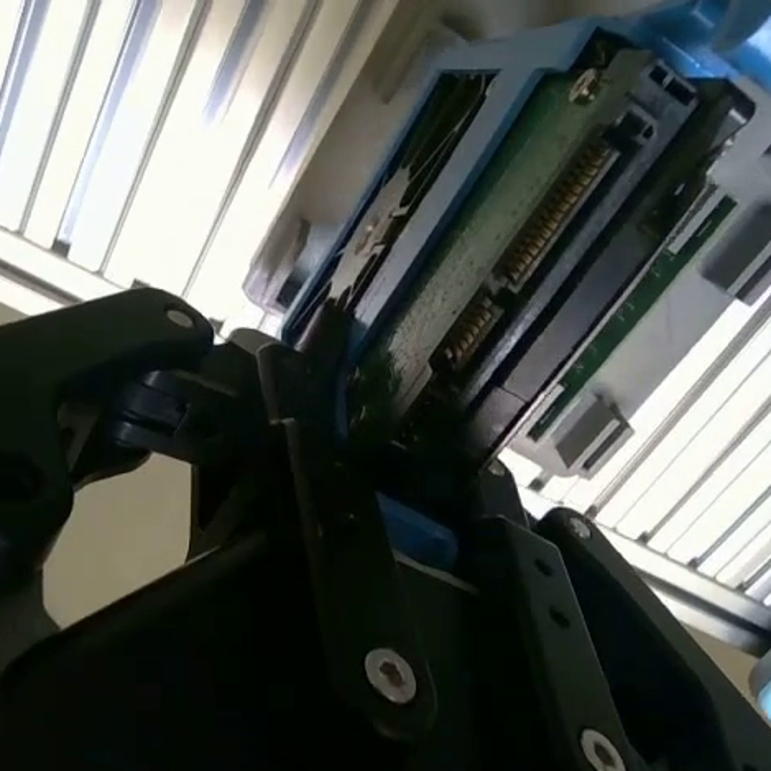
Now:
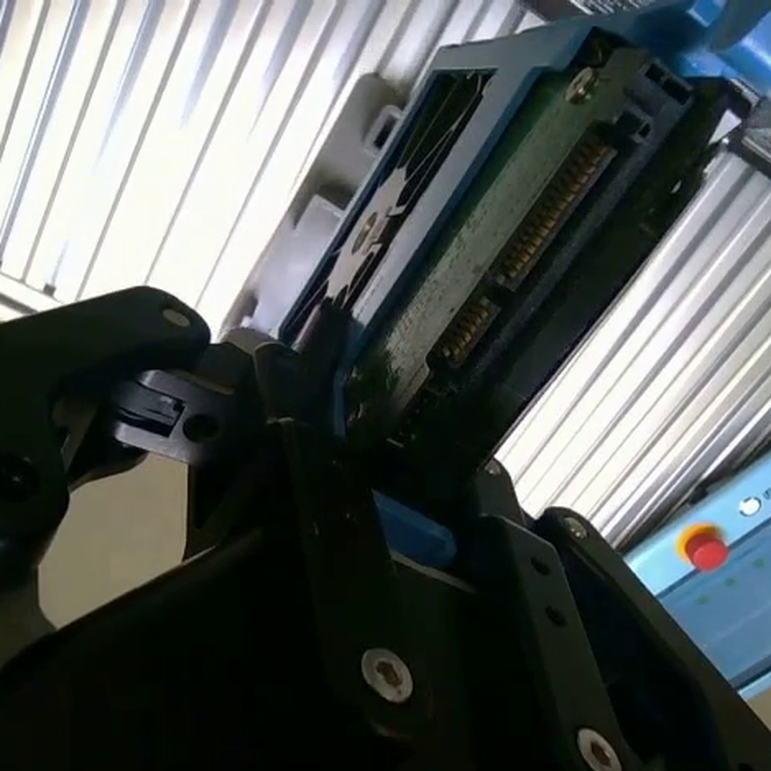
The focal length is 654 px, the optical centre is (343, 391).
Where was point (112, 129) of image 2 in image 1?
out of view
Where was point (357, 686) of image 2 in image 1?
on the gripper
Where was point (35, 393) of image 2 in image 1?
on the gripper
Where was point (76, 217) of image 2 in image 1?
[10, 79]
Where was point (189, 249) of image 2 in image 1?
[195, 132]
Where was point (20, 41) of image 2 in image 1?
out of view
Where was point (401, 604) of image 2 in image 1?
on the gripper
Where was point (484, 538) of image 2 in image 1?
on the gripper
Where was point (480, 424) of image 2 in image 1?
moved
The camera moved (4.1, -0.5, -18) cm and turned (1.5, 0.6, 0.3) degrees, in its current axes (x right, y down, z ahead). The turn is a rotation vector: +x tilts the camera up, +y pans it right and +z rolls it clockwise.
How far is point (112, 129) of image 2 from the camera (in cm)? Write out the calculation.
In image 1: out of view, so can't triangulate
Estimated depth ≈ 43.6 cm
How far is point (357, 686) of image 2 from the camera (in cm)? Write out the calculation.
In image 1: it moves with the camera, so can't triangulate
Estimated depth ≈ 6.4 cm
